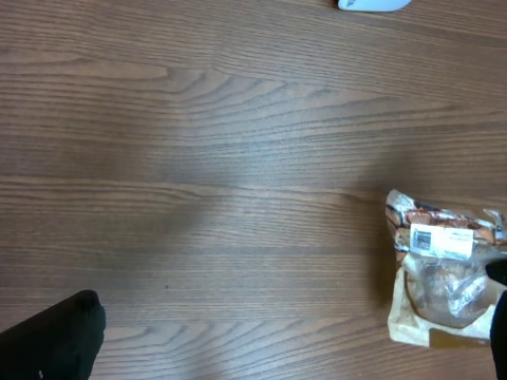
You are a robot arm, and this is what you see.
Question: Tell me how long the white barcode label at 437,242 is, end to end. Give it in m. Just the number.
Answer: 0.054

